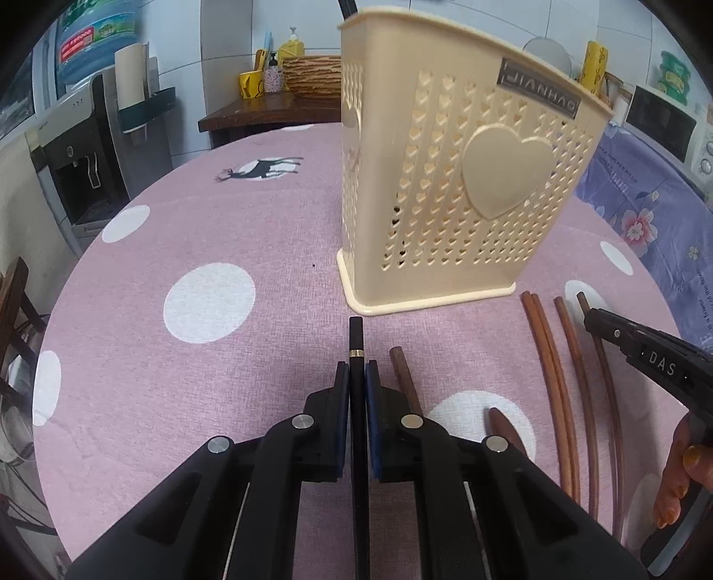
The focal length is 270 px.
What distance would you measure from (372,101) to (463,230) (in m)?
0.079

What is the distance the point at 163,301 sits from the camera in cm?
15.9

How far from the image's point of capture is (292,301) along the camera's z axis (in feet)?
0.552

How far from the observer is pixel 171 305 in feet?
0.519

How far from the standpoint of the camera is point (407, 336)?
15.8cm

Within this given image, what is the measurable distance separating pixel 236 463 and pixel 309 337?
96 millimetres

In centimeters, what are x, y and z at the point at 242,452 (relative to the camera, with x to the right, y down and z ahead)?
(-3.3, 4.4, 6.5)

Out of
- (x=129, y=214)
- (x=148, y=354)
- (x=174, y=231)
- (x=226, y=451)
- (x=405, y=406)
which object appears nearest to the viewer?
(x=226, y=451)

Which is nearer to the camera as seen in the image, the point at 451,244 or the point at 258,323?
the point at 451,244

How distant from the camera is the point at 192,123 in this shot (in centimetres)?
57.8

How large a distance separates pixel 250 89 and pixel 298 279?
0.926 meters

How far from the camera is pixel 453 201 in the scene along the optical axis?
0.111 meters

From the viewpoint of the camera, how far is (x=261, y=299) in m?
0.168

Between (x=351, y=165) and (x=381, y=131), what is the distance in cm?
3.6

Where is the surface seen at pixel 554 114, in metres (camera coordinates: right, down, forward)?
(0.086, -0.081, 0.075)

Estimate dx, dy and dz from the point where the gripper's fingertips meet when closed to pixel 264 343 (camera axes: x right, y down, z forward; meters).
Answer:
(-0.053, -0.009, 0.017)

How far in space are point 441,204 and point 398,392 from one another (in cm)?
8.1

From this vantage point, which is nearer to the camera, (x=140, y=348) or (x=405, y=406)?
(x=405, y=406)

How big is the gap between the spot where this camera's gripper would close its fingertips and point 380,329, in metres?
0.037

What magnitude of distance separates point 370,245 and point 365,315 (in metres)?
0.053

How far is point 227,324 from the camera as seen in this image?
0.154m

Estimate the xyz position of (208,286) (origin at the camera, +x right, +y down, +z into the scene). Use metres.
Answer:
(-0.104, -0.009, 0.171)

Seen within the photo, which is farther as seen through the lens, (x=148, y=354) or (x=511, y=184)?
(x=148, y=354)

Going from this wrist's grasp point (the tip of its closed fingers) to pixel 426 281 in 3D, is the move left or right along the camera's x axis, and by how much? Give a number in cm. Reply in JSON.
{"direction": "right", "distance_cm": 4.1}

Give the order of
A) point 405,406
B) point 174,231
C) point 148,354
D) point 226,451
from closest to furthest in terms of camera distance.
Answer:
point 226,451, point 405,406, point 148,354, point 174,231

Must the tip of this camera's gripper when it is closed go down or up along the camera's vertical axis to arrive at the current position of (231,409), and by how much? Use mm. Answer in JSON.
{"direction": "down", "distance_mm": 22}

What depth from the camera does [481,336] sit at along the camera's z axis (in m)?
0.161
